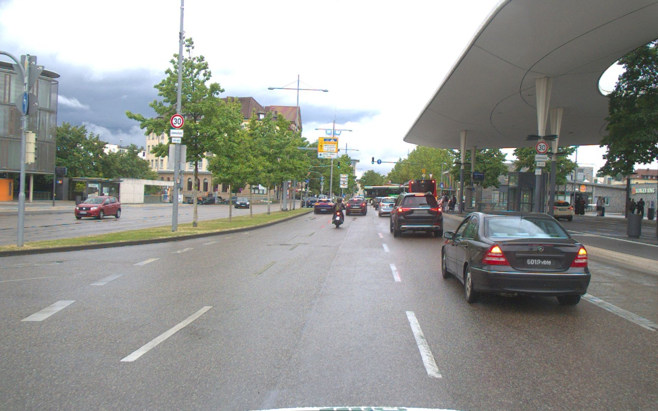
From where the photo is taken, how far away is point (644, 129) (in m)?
22.2

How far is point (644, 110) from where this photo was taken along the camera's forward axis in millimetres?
22076

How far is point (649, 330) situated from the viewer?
274 inches

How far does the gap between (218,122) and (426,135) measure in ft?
110

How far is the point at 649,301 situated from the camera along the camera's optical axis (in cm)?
904

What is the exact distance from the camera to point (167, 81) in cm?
2533

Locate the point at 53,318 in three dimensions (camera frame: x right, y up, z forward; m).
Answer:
(-3.66, -1.44, 7.21)

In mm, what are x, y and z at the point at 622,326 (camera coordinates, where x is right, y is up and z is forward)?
(3738, -1532, 7173)

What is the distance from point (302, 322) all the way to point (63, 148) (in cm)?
7603

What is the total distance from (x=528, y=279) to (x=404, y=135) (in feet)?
181

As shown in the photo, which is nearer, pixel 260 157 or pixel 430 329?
pixel 430 329

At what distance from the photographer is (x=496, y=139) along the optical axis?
54240 mm

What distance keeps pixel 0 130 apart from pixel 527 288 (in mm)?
62243

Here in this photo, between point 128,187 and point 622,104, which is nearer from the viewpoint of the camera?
point 622,104

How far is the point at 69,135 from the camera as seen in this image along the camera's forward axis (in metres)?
75.0

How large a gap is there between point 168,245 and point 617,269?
13.2m

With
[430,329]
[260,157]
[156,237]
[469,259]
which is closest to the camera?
[430,329]

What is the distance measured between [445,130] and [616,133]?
1039 inches

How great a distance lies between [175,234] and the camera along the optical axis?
22071 mm

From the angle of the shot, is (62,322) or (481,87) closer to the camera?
(62,322)

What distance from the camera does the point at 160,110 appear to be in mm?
25610

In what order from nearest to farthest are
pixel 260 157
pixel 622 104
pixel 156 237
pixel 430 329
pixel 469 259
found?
1. pixel 430 329
2. pixel 469 259
3. pixel 156 237
4. pixel 622 104
5. pixel 260 157

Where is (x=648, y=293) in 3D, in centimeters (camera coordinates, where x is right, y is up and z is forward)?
(555, -153, 976)
